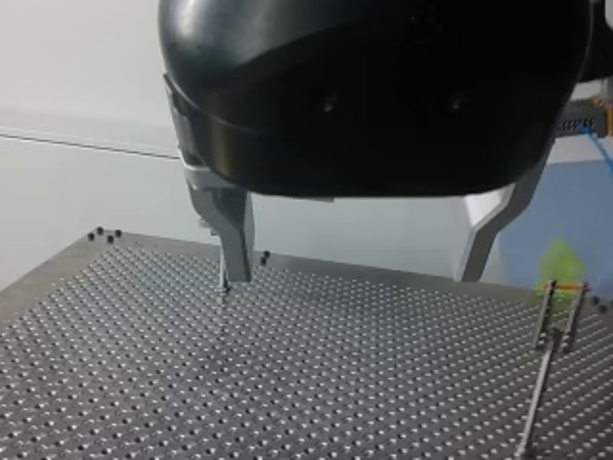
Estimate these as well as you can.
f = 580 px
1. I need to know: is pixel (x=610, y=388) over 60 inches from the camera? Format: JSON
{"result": false}
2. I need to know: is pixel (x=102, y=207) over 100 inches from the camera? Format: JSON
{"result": false}
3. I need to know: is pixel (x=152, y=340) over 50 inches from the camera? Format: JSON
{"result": false}
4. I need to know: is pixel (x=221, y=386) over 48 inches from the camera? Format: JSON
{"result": false}
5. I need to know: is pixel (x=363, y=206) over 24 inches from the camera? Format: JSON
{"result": true}
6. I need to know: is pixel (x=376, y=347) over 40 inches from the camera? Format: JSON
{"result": false}
